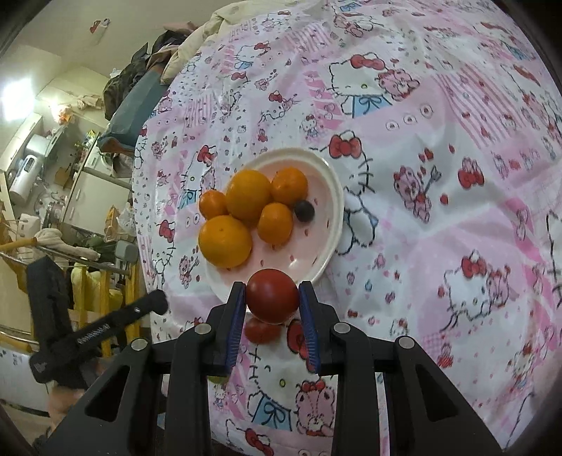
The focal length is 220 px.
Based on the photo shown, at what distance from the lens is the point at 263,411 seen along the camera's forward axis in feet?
0.578

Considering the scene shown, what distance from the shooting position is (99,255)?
1715mm

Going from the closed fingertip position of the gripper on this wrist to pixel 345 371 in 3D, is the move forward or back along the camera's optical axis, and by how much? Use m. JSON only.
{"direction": "back", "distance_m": 0.076}

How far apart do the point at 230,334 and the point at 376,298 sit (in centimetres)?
13.4

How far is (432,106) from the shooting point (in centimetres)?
14.8

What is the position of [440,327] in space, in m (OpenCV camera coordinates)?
(0.127, 0.071, 0.116)

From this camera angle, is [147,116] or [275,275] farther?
[147,116]

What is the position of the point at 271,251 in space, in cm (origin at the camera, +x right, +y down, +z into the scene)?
(-0.1, 2.0, 24.8)

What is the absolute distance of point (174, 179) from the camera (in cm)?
41.1

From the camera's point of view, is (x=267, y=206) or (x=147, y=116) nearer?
(x=267, y=206)

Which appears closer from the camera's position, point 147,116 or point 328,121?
point 328,121

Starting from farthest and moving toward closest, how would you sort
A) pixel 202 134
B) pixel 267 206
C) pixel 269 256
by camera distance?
pixel 202 134, pixel 269 256, pixel 267 206

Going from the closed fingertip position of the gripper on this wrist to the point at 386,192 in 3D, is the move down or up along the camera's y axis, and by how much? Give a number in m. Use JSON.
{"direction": "up", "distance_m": 0.075}

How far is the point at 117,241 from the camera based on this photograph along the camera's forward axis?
1.723 metres

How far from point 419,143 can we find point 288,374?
26.0 cm

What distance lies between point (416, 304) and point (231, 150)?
1.068 feet

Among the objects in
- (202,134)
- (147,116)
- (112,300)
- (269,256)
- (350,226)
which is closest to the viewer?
(350,226)

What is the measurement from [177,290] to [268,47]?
1.732 ft

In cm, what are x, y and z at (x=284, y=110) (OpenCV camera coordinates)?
(1.8, -18.6, 28.8)

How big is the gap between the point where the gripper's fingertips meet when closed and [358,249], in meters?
0.094

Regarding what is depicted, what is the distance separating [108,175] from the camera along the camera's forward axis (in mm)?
1991

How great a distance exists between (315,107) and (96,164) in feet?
9.168

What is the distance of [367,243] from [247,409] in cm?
22.4

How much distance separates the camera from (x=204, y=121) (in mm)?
433

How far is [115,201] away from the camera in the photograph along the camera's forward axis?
2.114m

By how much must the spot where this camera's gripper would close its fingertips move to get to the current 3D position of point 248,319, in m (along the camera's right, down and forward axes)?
(-0.027, 0.054, 0.087)

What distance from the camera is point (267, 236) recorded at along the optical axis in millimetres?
226
